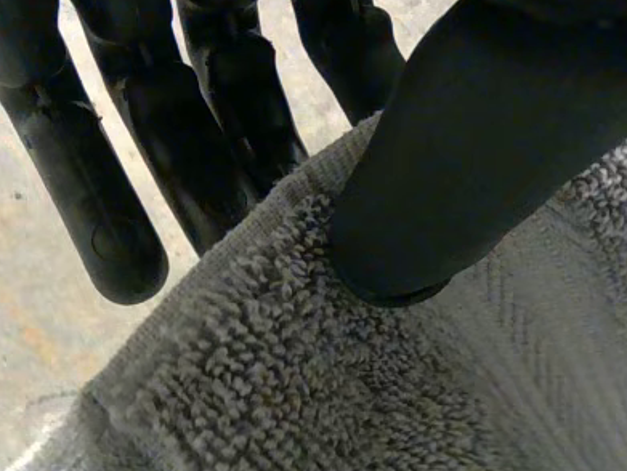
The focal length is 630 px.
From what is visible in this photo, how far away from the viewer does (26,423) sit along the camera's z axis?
0.687 metres

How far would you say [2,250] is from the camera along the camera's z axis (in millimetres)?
731

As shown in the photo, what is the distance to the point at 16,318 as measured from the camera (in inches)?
28.09

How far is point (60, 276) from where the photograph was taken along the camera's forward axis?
2.379 feet
